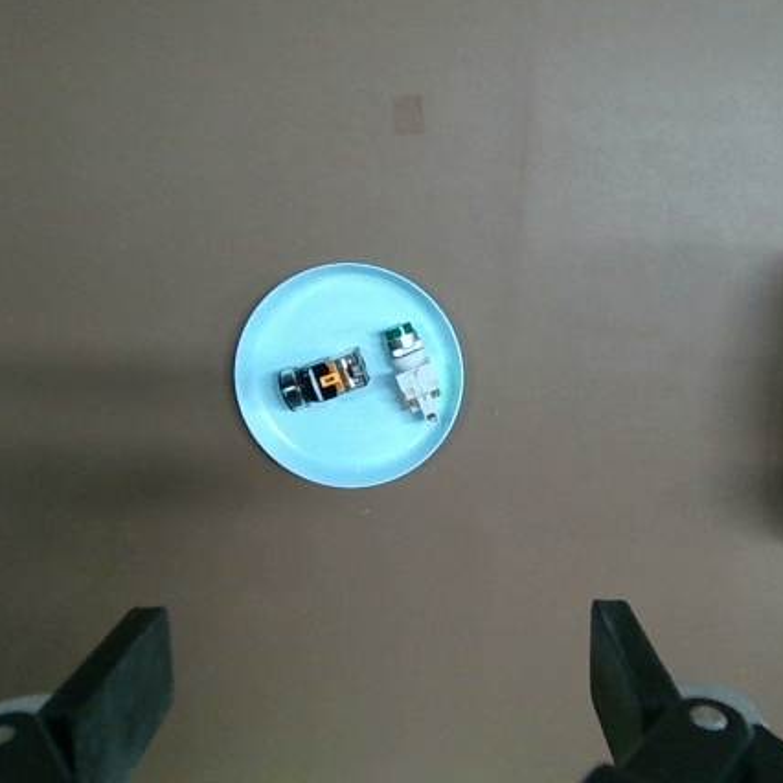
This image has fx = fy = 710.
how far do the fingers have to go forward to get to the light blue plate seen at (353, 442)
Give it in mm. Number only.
427

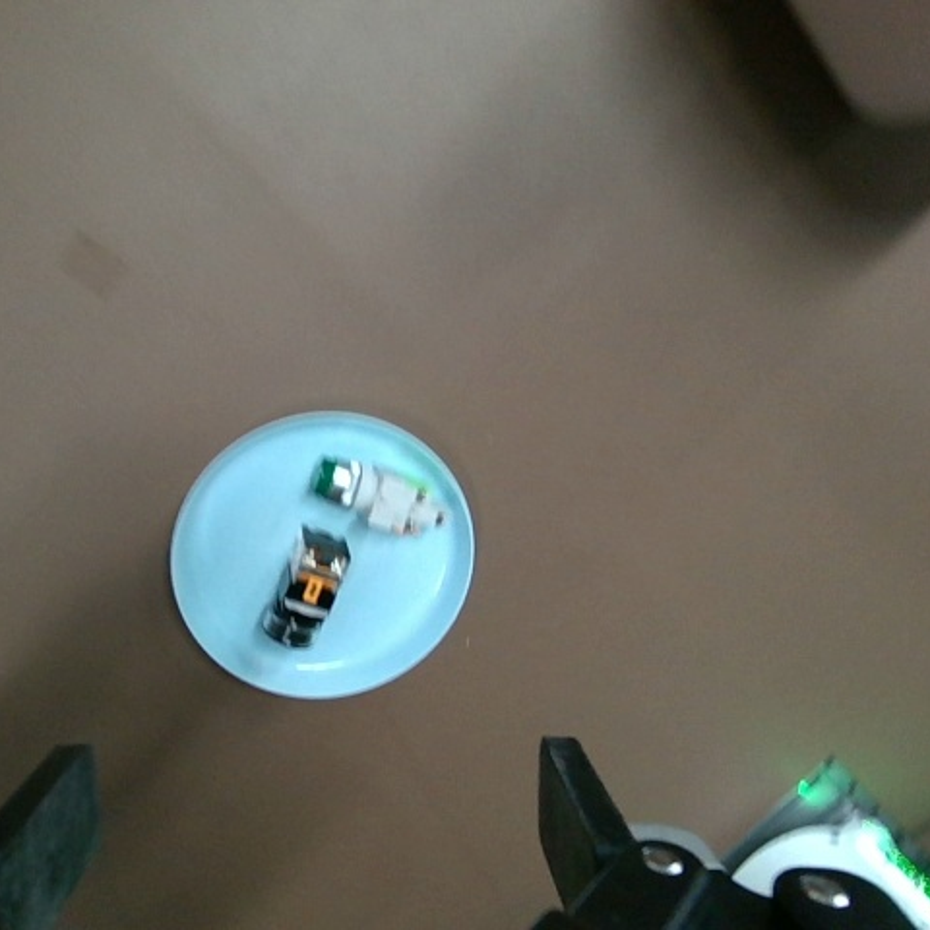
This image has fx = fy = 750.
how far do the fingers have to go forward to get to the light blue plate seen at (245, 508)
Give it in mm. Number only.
289

